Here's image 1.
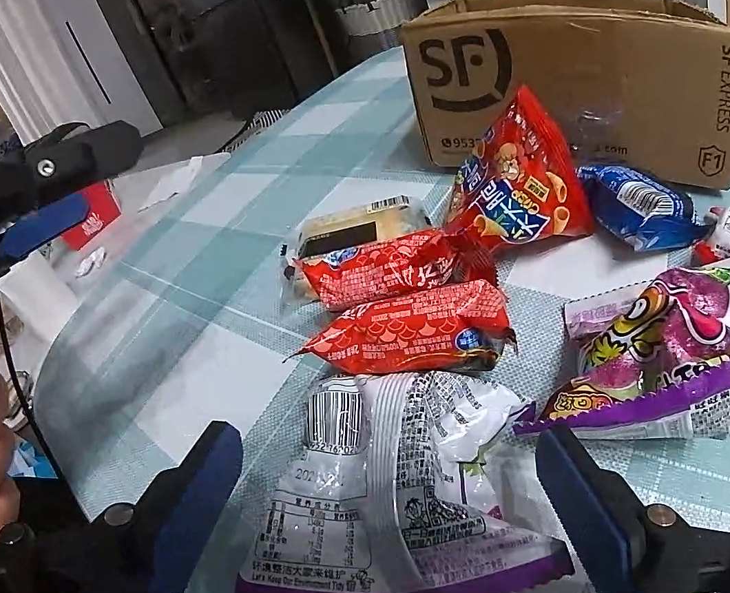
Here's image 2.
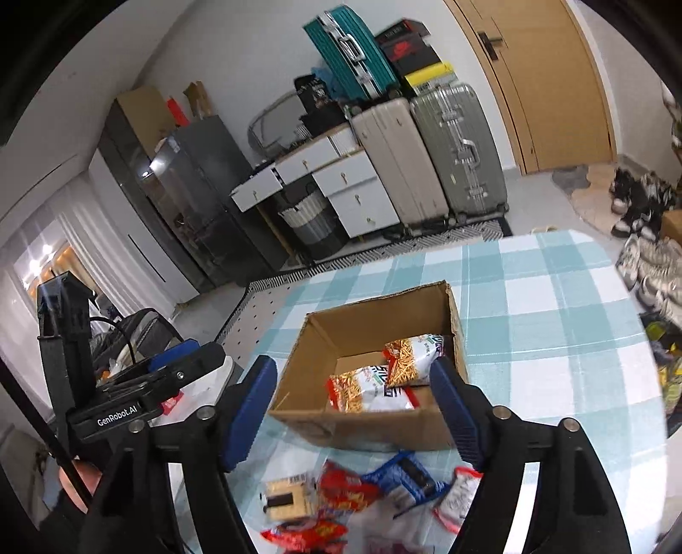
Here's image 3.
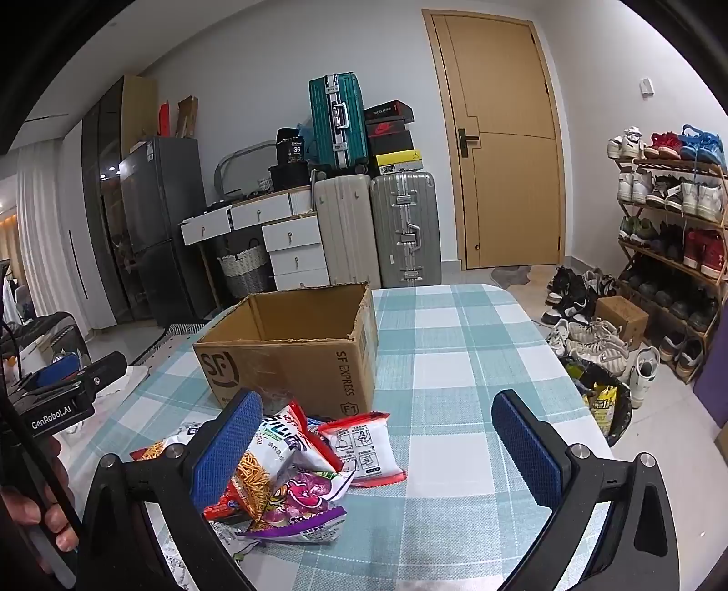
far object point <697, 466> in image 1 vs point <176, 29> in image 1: Point <176, 29> in image 1.
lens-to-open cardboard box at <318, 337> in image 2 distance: 39.2 cm.
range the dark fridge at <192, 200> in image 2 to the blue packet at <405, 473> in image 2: 248.1 cm.
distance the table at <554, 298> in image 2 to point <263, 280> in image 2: 229.2 cm.
